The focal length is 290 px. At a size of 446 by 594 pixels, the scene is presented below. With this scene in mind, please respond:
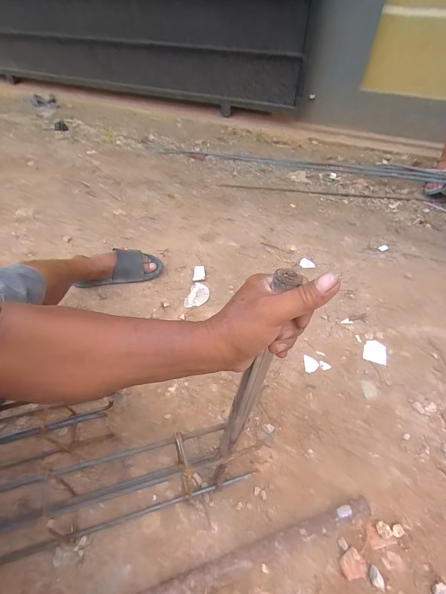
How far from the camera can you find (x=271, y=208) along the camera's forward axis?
108.1 cm

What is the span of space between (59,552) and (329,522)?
1.343ft

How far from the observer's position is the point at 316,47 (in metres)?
1.239

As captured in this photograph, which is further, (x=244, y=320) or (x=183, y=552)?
(x=183, y=552)

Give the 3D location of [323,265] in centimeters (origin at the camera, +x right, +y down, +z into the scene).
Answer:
(30.7, -9.7, 87.4)

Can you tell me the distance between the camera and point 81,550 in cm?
43.4

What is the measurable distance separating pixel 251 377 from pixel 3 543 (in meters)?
0.485

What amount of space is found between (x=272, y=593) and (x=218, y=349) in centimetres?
41.0

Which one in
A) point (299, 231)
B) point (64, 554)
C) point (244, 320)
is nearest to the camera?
point (244, 320)

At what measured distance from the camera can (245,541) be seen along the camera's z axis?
0.443 meters

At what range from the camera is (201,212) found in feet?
3.532

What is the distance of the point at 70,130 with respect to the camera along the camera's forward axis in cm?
166.7

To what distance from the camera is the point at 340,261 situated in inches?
34.68

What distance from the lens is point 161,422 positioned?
56.2 cm

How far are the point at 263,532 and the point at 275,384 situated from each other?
0.837ft

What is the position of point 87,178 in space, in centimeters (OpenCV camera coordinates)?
(-59.6, -52.4, 126.5)

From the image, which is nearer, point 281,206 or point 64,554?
point 64,554

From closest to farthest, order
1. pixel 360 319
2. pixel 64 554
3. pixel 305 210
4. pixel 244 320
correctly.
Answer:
1. pixel 244 320
2. pixel 64 554
3. pixel 360 319
4. pixel 305 210

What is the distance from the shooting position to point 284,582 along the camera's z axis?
16.22 inches

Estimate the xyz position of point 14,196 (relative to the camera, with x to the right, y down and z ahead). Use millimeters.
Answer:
(-861, -415, 1183)

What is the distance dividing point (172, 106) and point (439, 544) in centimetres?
195.3

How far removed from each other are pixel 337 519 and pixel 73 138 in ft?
6.578

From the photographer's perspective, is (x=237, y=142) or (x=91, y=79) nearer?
(x=237, y=142)
